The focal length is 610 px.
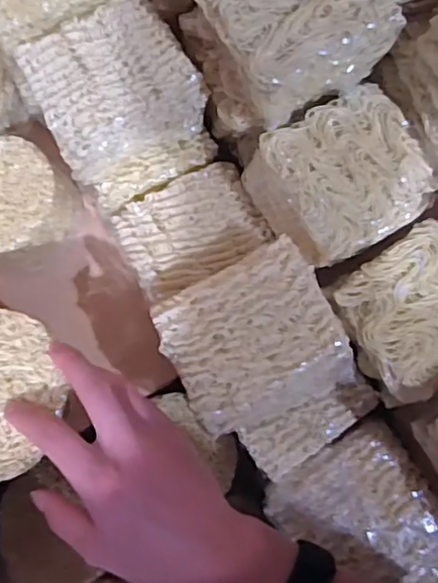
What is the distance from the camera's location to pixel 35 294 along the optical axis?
0.605m

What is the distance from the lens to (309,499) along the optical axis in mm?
523

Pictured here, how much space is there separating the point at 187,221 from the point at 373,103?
18.3 centimetres

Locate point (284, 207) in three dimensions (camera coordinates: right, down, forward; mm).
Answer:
(55, -74, 511)

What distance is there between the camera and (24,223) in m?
0.528

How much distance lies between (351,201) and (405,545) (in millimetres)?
279

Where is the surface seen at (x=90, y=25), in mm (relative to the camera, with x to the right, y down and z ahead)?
(-105, -217, 471)

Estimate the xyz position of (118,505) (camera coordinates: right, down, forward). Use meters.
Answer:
(-0.061, 0.128, 0.381)

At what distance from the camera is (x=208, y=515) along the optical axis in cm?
40.5

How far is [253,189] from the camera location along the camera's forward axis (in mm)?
522

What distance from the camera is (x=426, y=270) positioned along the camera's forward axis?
0.491 meters

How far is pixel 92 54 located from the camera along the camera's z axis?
18.26 inches

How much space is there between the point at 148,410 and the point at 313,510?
18.3 centimetres

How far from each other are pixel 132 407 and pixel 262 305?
0.120 meters

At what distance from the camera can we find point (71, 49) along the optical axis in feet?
1.528

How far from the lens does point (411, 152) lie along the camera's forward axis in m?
0.472

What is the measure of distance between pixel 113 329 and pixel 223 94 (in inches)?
9.71
